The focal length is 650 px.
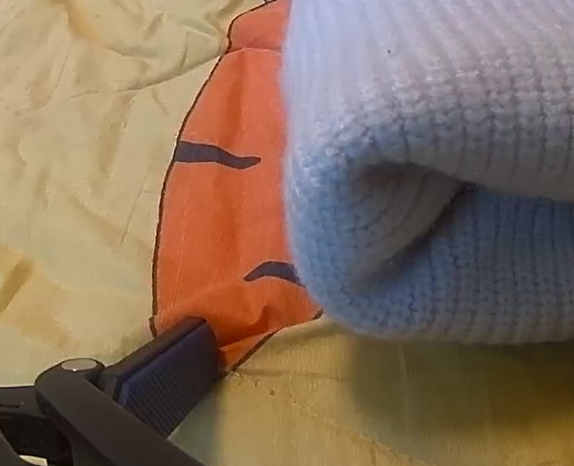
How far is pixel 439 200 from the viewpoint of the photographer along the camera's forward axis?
0.117 m

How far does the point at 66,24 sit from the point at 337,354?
21.5 centimetres

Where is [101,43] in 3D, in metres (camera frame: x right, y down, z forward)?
(-0.084, -0.080, 0.269)

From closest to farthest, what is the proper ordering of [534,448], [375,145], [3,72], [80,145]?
[375,145] < [534,448] < [80,145] < [3,72]

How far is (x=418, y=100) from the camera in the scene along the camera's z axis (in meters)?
0.098

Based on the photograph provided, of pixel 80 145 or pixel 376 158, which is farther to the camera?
pixel 80 145

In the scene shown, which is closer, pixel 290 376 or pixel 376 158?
pixel 376 158

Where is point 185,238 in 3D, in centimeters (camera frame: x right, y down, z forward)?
(-2.9, 0.2, 18.4)

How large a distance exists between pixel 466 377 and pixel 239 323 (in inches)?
2.22

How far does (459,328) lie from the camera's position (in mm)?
126

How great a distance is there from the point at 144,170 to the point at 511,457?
0.140 metres

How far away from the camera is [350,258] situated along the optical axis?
116 millimetres

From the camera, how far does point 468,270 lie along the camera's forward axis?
124 millimetres

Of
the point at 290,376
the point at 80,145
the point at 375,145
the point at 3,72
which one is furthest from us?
the point at 3,72

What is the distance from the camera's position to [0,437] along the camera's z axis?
8.0 centimetres

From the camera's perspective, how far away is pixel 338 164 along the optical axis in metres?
0.102

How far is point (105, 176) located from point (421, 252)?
12.1 cm

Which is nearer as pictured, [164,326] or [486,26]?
[486,26]

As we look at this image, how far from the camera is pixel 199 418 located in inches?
5.73

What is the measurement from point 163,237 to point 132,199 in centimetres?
2.1

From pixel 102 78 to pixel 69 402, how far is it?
18.4cm

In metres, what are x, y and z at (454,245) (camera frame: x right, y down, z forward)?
(0.033, 0.003, 0.124)

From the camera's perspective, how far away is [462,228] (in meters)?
0.124
